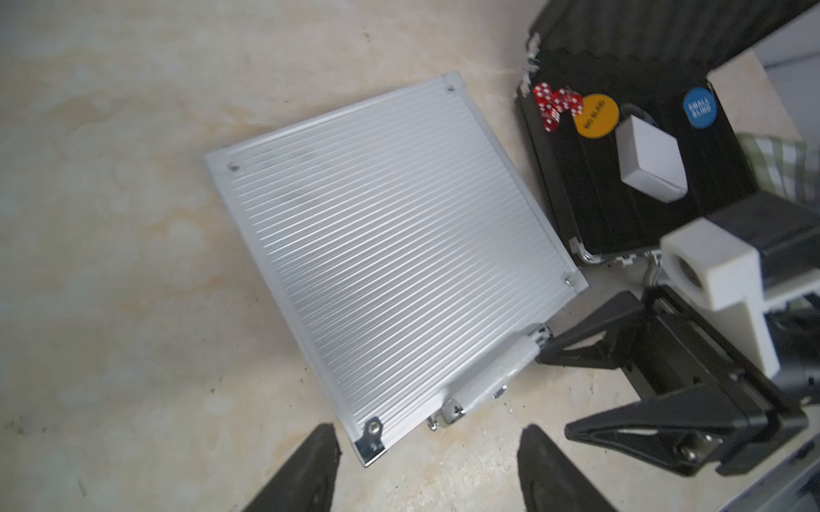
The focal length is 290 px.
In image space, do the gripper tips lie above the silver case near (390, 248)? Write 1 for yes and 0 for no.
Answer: 0
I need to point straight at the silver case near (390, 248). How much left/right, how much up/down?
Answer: left: 2.0 centimetres, then up: 1.4 centimetres
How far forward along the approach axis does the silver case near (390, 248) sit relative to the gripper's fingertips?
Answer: 11.7 centimetres
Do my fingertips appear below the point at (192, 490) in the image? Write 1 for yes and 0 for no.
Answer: 0
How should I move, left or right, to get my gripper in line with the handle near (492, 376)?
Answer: right
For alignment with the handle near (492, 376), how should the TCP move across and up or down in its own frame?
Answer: right: 4.6 centimetres, then down: 4.9 centimetres
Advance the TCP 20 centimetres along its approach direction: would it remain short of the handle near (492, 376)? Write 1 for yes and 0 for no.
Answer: 0
